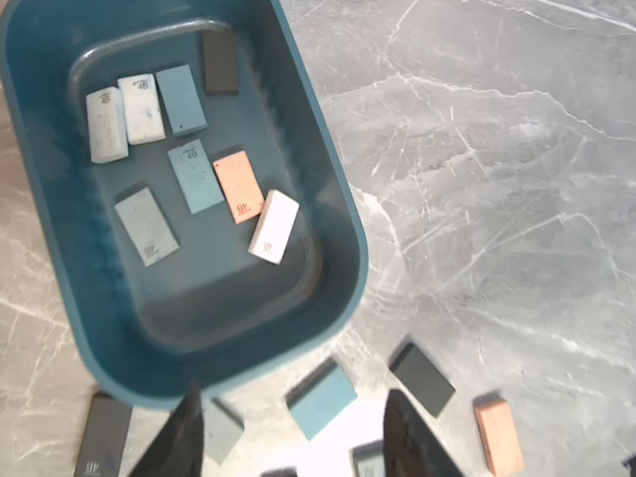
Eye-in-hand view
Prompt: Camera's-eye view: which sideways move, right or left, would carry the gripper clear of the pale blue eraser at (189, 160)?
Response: right

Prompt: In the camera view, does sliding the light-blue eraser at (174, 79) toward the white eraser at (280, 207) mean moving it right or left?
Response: right

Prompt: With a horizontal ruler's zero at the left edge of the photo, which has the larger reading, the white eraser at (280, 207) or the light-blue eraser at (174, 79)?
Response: the white eraser

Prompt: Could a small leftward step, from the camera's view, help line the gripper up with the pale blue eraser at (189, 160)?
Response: yes

